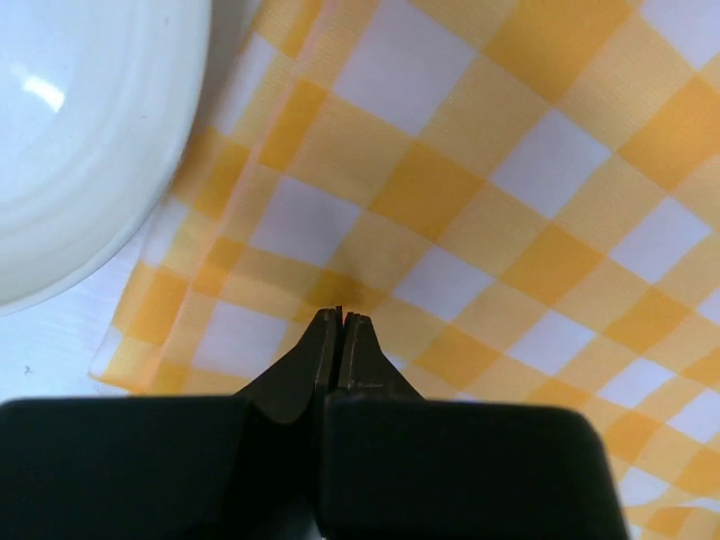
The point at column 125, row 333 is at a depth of 0.15 m.
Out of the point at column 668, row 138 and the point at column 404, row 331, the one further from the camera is the point at column 404, row 331.
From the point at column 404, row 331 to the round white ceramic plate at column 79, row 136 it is 0.12 m.
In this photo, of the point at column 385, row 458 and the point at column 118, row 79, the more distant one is the point at column 118, row 79.
